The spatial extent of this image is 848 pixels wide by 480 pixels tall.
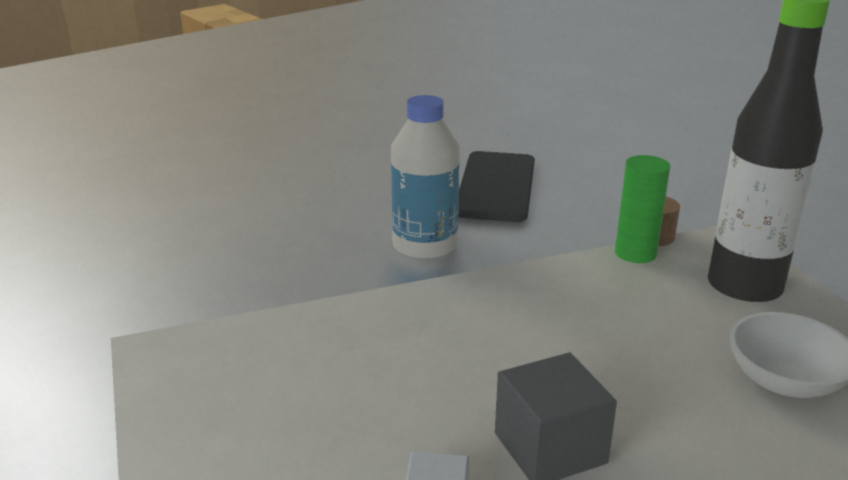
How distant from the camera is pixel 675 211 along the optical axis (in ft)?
2.44

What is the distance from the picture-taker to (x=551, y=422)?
48.1cm

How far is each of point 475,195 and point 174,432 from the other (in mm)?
388

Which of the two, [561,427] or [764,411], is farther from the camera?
[764,411]

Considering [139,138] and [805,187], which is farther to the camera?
[139,138]

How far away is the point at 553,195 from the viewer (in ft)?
2.77

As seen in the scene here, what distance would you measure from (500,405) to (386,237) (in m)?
0.28

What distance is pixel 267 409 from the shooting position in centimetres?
56.4

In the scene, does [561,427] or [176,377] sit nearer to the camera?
[561,427]

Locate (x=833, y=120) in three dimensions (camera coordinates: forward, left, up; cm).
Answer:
(102.4, -48.9, 14.3)

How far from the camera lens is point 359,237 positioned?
771mm

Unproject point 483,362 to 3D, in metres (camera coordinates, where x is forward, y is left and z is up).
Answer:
(0.609, -0.042, -0.087)

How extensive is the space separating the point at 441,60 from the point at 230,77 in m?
0.30

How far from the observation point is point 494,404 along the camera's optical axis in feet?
1.87

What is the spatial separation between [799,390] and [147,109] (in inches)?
31.96

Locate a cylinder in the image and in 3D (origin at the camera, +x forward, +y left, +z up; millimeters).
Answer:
(642,208), at (704, -180, 26)

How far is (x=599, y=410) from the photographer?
49.3 cm

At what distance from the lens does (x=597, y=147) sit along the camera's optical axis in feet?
3.12

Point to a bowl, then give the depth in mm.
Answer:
(791, 354), 609 mm
